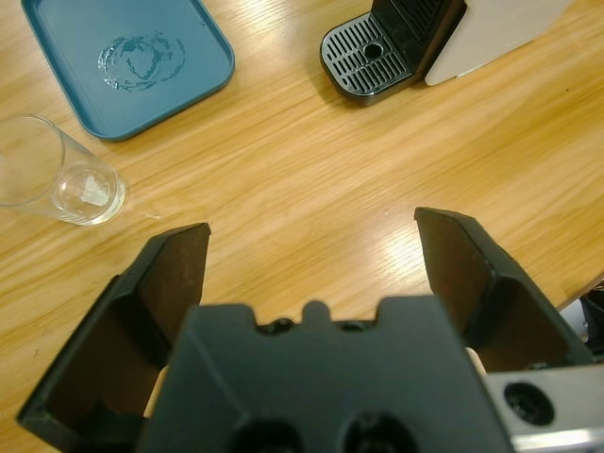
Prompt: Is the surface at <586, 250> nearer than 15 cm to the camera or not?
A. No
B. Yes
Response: A. No

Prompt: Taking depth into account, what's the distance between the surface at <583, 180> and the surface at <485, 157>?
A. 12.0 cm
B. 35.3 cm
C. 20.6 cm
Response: A. 12.0 cm

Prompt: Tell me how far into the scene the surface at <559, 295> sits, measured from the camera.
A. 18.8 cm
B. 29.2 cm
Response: B. 29.2 cm

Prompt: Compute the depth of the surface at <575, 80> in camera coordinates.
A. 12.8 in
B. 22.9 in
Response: A. 12.8 in

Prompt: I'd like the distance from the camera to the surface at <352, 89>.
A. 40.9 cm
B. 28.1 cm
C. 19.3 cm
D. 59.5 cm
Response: B. 28.1 cm

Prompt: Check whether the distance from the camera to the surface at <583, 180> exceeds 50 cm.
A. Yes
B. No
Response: B. No

